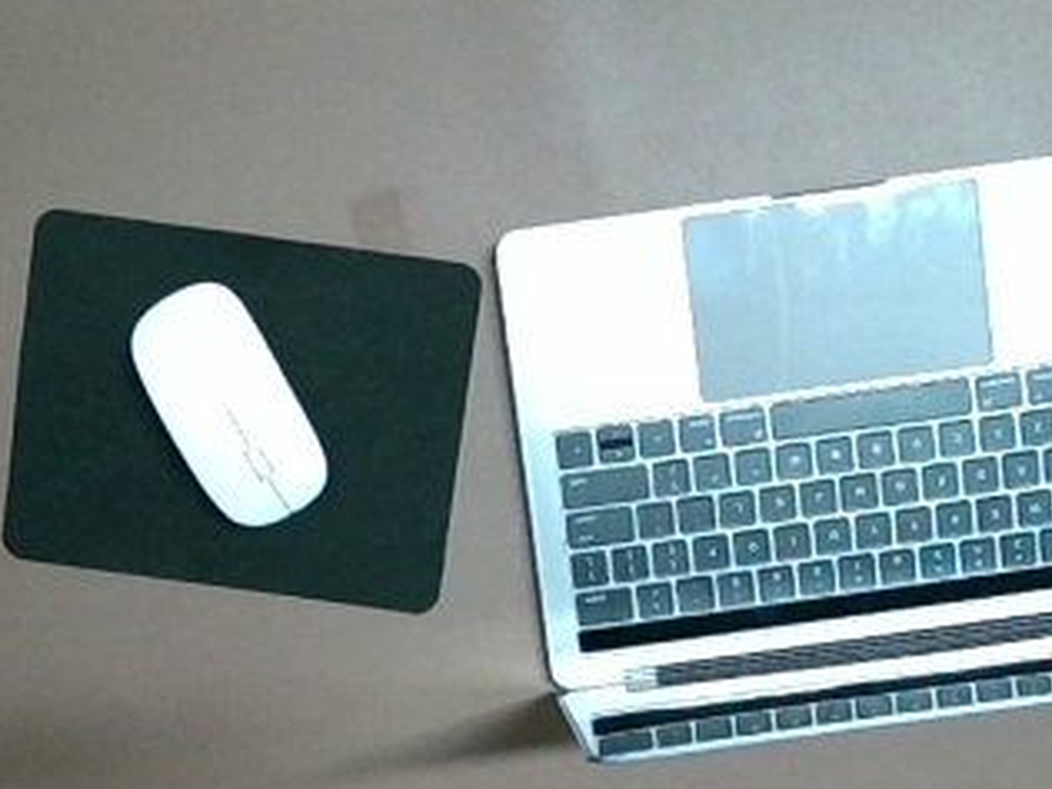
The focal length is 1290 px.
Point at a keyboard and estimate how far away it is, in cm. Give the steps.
Pixel: (983, 481)
Edges: (847, 391), (877, 608)
Apparent span = √((877 - 847)² + (608 - 391)²) = 219 px
Actual span ≈ 10.1 cm
Depth = focal length · actual span / apparent span = 1290 · 10.1 / 219 = 59.5 cm
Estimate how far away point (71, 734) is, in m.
0.614
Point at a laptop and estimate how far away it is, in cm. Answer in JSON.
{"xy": [860, 447], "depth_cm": 58.9}
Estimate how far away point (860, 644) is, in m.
0.599
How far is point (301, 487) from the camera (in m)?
0.586
